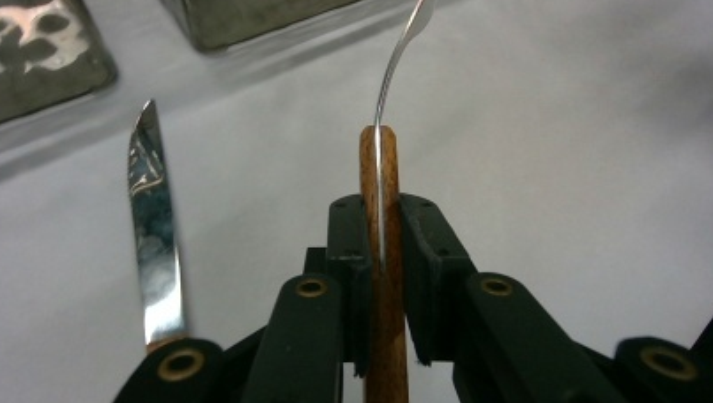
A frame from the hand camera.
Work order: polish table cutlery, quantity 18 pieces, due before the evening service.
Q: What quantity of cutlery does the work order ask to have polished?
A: 18 pieces
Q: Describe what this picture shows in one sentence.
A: A black gripper holds a utensil by its wooden handle above a pale surface, with a knife lying to the left and parts of metal containers at the top left.
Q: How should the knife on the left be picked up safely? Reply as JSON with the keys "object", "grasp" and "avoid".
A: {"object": "knife", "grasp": "hold it by the handle", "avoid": "touching the sharp edge or tip of the blade"}
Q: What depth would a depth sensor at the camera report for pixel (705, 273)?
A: Pixel (705, 273) sits about 195 mm away.
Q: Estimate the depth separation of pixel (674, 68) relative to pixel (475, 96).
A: 47 mm farther.
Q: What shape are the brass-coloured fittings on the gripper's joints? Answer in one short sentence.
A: They are round rings.
